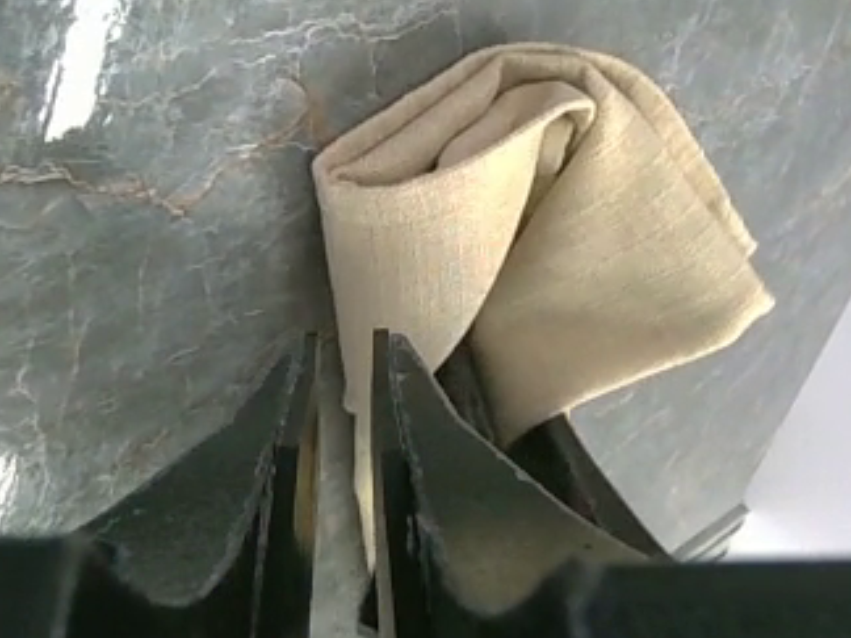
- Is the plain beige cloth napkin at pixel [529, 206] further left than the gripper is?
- No
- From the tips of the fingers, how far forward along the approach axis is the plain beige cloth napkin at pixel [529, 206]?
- 9.2 centimetres
